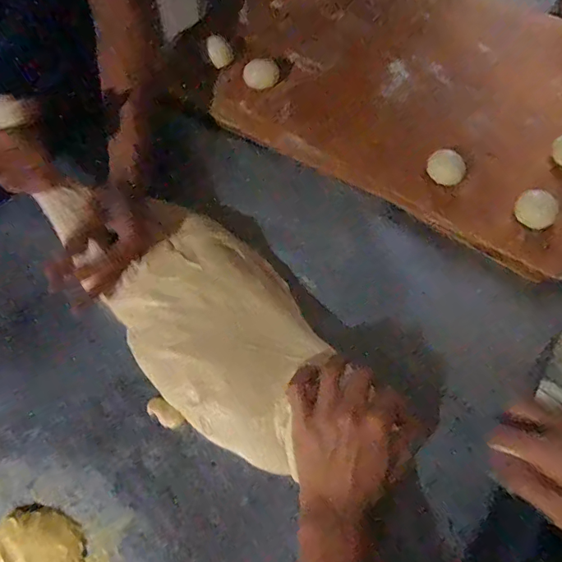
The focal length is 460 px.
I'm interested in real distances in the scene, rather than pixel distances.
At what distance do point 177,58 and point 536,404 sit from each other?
1.871 ft

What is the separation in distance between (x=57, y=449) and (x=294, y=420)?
23.3 centimetres

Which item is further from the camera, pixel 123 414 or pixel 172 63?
pixel 172 63

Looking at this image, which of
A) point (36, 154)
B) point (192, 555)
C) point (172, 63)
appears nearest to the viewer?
point (192, 555)

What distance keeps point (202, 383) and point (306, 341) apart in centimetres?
10.9

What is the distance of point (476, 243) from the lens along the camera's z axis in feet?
1.768

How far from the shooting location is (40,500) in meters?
0.413

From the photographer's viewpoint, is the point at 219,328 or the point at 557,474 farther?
the point at 219,328

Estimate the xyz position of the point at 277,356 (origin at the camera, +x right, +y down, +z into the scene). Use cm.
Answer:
(-0.4, 7.3, 44.3)

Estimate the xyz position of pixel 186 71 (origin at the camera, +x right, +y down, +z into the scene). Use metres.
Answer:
(-0.127, -0.279, 0.609)

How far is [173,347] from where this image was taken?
445 millimetres

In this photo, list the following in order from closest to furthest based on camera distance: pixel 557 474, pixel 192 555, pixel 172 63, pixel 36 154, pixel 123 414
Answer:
pixel 557 474 < pixel 192 555 < pixel 123 414 < pixel 36 154 < pixel 172 63

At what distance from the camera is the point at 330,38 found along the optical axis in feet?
2.131

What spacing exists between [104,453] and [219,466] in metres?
0.110

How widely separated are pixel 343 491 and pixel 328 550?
4.4 centimetres

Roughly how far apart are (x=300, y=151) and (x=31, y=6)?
347 mm

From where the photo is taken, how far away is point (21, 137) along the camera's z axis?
0.499 meters

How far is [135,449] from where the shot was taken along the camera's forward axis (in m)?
0.437

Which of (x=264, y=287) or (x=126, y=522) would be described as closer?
(x=126, y=522)

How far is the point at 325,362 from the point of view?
0.423m

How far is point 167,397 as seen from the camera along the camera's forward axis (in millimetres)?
446

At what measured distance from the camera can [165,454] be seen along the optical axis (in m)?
0.435

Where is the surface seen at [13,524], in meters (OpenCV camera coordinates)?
(-0.233, 0.212, 0.397)
